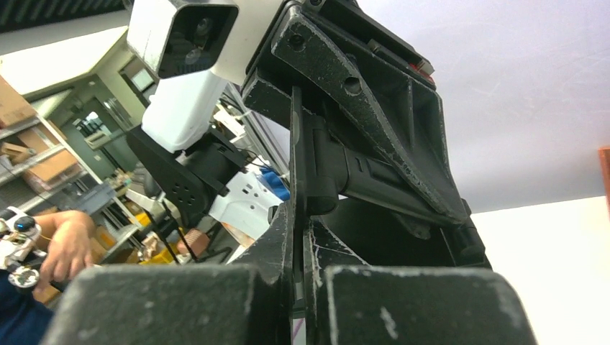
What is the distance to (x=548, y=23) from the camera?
43.1cm

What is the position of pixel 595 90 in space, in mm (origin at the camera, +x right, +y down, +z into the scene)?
(428, -121, 453)

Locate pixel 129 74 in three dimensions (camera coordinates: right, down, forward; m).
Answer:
(-2.698, -1.536, 4.779)

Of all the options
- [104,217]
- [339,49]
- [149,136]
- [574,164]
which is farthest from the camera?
[104,217]

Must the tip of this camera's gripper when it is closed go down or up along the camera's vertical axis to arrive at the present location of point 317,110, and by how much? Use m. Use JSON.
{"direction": "up", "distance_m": 0.051}

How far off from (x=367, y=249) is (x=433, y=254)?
1.38 inches

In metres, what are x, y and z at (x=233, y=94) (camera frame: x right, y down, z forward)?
(-0.142, -0.161, 0.631)

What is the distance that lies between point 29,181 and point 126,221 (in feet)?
3.035

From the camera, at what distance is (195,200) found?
0.369 metres

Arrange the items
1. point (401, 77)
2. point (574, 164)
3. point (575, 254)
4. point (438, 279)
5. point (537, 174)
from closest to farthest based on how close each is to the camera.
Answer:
point (438, 279)
point (401, 77)
point (575, 254)
point (574, 164)
point (537, 174)

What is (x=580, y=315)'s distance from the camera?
363mm

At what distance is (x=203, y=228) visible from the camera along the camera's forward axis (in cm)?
314.0

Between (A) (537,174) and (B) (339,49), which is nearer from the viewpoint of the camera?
(B) (339,49)

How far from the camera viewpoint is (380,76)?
16.6 cm

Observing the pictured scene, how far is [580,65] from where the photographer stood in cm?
44.3

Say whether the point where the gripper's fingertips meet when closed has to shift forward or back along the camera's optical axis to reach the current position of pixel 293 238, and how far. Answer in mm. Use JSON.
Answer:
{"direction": "back", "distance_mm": 51}

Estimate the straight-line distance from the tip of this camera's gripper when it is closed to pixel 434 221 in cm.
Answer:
6.5

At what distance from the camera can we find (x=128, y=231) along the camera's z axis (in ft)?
10.406

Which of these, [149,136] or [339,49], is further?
[149,136]

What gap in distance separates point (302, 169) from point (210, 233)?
3.253 meters

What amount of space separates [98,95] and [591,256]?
543.7 centimetres

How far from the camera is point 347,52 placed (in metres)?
0.155

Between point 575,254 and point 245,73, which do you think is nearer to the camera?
point 245,73

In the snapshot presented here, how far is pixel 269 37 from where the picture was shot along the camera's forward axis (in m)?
0.153

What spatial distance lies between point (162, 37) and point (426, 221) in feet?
0.485

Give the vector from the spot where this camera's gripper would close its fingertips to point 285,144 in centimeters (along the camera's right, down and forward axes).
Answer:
(-4.0, -8.6, 58.5)

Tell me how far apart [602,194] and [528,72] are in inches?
9.72
